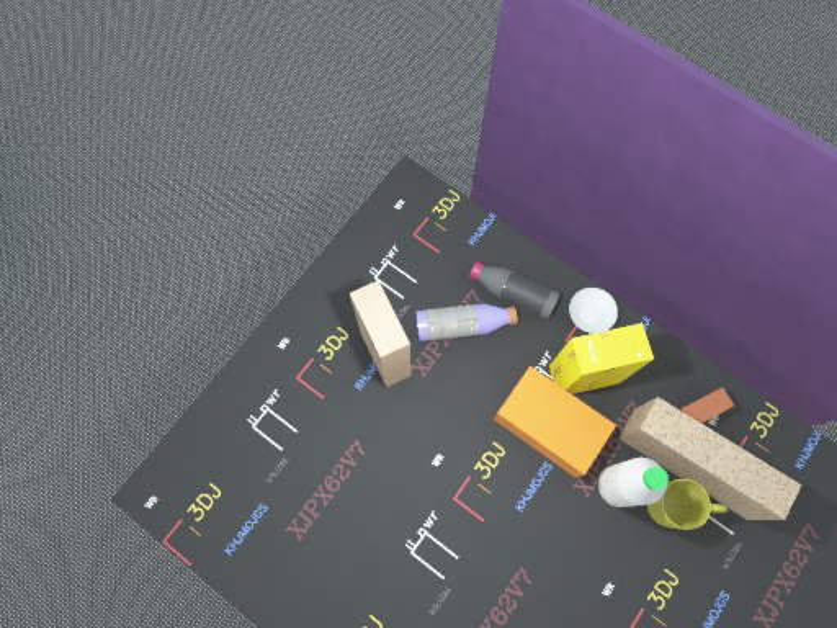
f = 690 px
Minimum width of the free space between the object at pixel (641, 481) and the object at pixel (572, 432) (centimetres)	3 centimetres
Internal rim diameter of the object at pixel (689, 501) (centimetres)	7 centimetres
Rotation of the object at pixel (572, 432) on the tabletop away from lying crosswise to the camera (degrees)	36°
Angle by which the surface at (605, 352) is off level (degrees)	0°
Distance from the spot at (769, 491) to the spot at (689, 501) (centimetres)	13 centimetres
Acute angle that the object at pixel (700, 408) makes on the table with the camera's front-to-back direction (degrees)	63°
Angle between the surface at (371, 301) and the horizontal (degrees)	0°
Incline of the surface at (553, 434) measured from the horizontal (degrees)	0°
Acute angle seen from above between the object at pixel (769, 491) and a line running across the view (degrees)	33°
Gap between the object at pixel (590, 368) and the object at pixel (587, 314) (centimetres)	3 centimetres
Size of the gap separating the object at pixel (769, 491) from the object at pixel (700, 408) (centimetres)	1 centimetre
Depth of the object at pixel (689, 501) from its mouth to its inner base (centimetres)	7 centimetres
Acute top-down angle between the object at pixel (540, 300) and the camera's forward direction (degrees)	64°
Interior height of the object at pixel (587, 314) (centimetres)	2 centimetres
